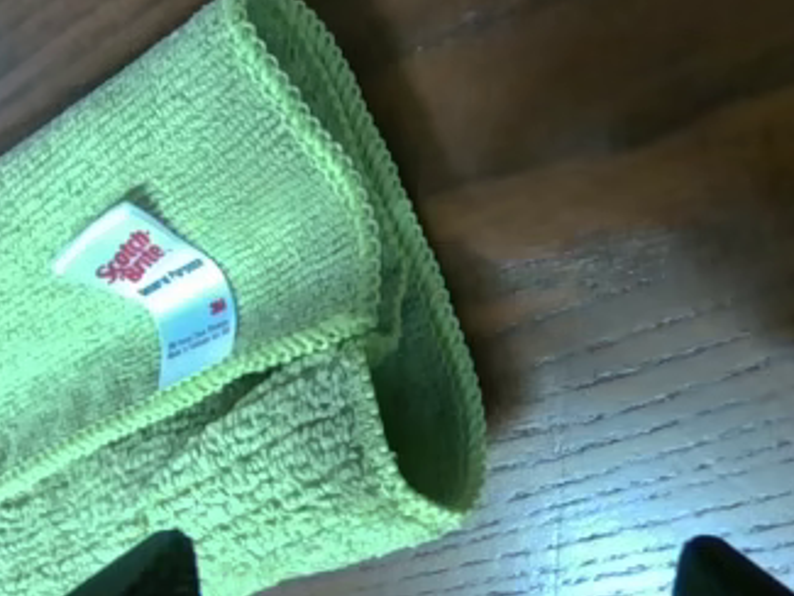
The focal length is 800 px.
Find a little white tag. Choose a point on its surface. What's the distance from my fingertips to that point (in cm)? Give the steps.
Where the fingertips would meet: pixel (428, 595), depth ≈ 9.5 cm
Little white tag: pixel (130, 257), depth ≈ 14.0 cm
Ahead = object depth − fingertip depth = 14.0 − 9.5 = 4.5 cm
Right of the fingertips ≈ -5.3 cm
Down from the fingertips ≈ -4.3 cm
Distance = √(ahead² + right² + down²) = √(4.5² + (-5.3)² + (-4.3)²) = 8.2 cm
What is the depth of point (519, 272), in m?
0.136
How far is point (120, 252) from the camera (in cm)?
13.9
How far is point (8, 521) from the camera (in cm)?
16.7
